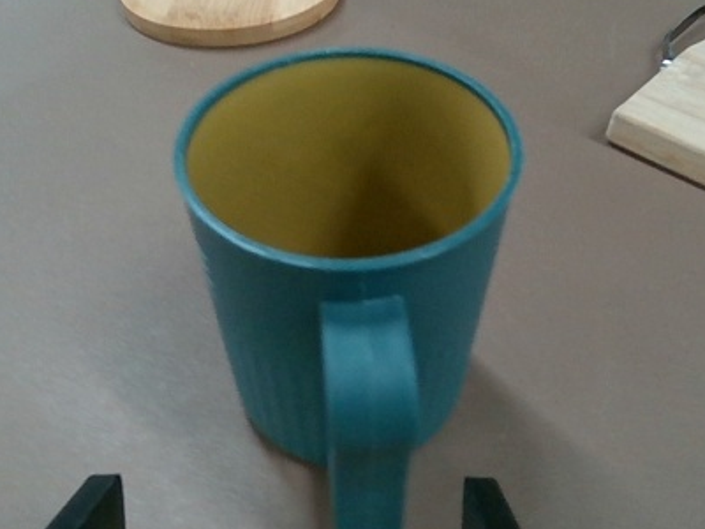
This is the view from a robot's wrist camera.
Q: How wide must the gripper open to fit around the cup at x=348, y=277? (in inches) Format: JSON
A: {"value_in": 2.8}
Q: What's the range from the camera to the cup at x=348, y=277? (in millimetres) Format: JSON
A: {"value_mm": 137}
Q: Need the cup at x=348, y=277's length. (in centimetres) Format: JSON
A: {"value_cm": 11.7}
